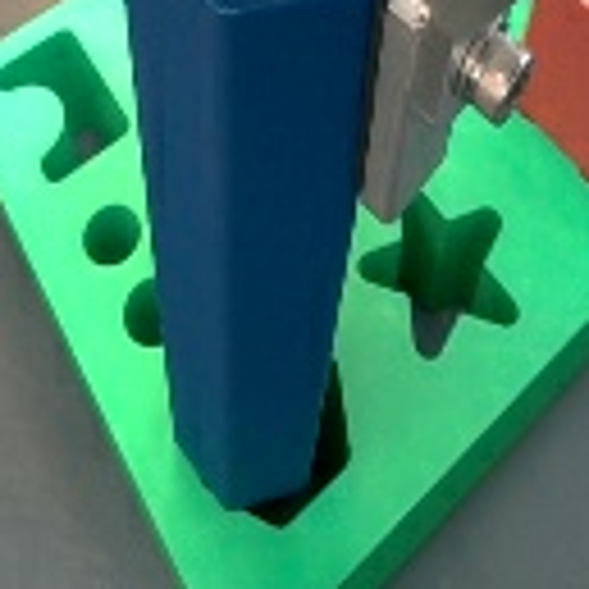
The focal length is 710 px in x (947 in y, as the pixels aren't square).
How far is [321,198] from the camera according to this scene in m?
0.14

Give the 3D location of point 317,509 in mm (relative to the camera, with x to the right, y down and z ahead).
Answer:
(7, 49, 224)

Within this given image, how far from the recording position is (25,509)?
27.5 cm

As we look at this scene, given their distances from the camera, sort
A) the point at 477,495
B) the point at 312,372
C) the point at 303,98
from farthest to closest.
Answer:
the point at 477,495 → the point at 312,372 → the point at 303,98

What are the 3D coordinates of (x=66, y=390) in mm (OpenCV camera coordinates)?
(-95, 30, 295)

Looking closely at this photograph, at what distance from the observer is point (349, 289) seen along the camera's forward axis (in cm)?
25.6

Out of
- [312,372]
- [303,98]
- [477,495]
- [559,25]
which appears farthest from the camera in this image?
[477,495]

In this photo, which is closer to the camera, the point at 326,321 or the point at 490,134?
the point at 326,321

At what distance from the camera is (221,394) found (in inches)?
7.06

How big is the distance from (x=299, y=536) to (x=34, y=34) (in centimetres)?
20.5

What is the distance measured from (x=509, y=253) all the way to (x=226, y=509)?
4.84 inches

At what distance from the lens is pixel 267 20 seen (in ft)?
0.35

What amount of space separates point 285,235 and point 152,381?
11.1 cm

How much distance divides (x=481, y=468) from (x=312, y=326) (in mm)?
122

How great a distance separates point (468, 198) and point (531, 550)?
0.10 m

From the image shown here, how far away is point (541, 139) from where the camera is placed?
0.934 feet

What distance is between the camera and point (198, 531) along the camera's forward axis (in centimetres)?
22.1

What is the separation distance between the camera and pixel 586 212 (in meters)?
0.27

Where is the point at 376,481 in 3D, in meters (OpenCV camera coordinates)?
(0.025, 0.043, 0.228)

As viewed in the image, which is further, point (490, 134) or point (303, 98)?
point (490, 134)

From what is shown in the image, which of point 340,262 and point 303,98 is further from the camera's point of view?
point 340,262

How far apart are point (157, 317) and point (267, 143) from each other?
0.523 feet

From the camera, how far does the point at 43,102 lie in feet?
0.96
